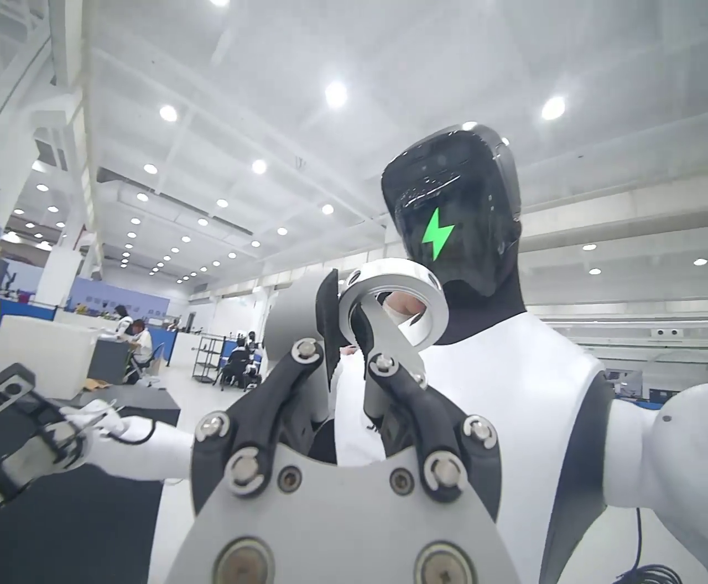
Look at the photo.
Prompt: how far away is the shaft collar near (387, 274) from the camera in this shot
(1) 0.06 m
(2) 0.11 m
(3) 0.01 m
(4) 0.03 m
Response: (2) 0.11 m

Prompt: What's farther from the viewpoint: the spot at (583, 57) or the spot at (188, 281)?
(1) the spot at (583, 57)
(2) the spot at (188, 281)
Response: (2) the spot at (188, 281)

Prompt: Find the depth of the spot at (569, 484).
(1) 0.39 m
(2) 0.19 m
Response: (2) 0.19 m

Prompt: What depth does the camera see the spot at (99, 295) at?
(1) 3.48 m
(2) 5.70 m
Response: (2) 5.70 m

Prompt: I need the actual distance from the spot at (521, 387) to the shaft collar near (387, 274), not the on-screen one.
(1) 0.20 m
(2) 0.55 m
(3) 0.28 m
(4) 0.39 m
Response: (1) 0.20 m

